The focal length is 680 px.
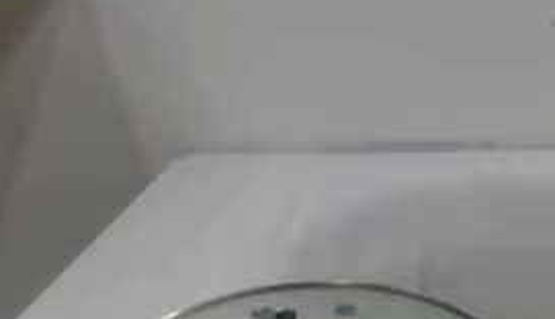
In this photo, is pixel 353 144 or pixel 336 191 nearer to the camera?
pixel 336 191

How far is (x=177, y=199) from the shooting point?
64.6cm

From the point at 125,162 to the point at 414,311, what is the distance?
0.447 metres

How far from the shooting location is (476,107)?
660 mm

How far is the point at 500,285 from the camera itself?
0.446 metres

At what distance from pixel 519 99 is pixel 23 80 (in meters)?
0.521

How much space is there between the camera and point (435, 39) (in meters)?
0.647

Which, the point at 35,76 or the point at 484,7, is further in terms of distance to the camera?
the point at 35,76

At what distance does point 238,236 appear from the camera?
1.840ft

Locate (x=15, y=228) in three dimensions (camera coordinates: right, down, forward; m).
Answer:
(-0.298, 0.080, 0.845)

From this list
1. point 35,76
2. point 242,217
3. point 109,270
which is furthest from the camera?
point 35,76

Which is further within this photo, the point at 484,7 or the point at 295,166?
the point at 295,166

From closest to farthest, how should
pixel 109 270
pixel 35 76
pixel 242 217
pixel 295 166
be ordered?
1. pixel 109 270
2. pixel 242 217
3. pixel 295 166
4. pixel 35 76

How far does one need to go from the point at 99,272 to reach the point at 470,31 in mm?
393

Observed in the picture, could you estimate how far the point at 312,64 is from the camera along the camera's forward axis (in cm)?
68.8

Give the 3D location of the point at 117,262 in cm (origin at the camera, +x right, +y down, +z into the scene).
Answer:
(-11.9, 8.0, 54.8)

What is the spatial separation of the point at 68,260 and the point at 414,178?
0.443m

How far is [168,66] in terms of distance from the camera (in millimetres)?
728

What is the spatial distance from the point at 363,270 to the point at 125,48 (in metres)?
0.380

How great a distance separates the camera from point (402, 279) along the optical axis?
1.539ft

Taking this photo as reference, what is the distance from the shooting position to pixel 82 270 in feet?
1.780

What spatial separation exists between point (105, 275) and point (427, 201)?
0.265 meters

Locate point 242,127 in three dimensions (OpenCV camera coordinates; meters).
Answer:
(-0.033, -0.034, 0.732)
